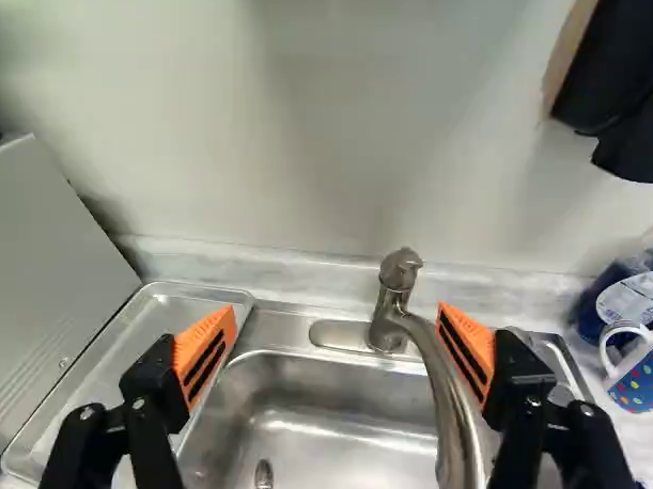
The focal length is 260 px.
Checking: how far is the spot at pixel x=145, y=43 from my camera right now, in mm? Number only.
300
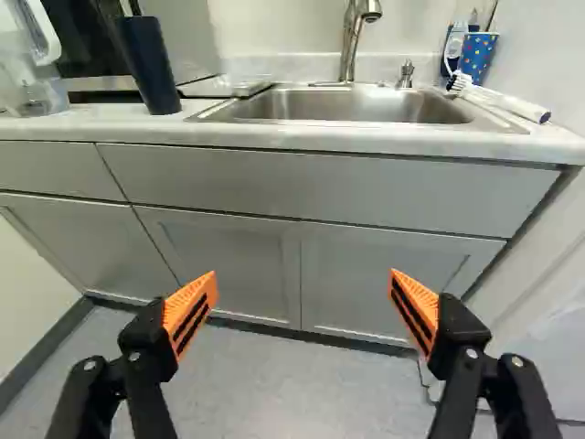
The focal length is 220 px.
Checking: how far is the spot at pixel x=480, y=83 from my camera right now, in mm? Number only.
644
